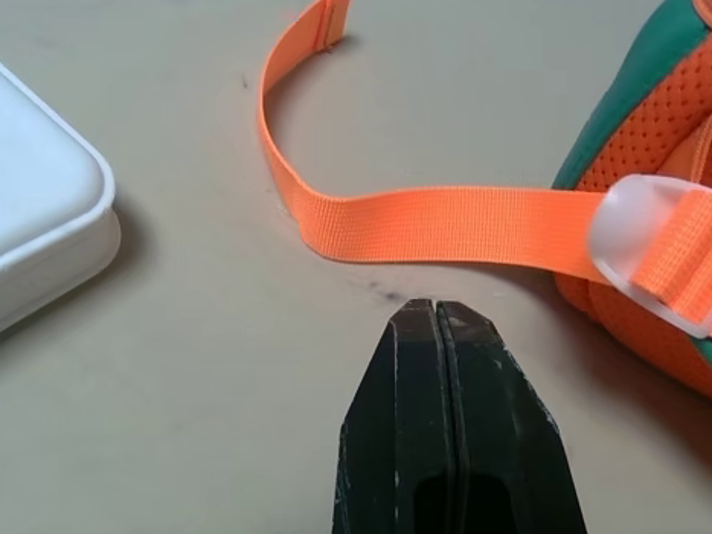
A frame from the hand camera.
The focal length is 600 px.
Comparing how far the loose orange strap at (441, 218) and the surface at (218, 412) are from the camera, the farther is the loose orange strap at (441, 218).
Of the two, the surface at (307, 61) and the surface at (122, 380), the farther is the surface at (307, 61).
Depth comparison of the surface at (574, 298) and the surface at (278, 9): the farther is the surface at (278, 9).
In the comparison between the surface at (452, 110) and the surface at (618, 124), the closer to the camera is the surface at (618, 124).
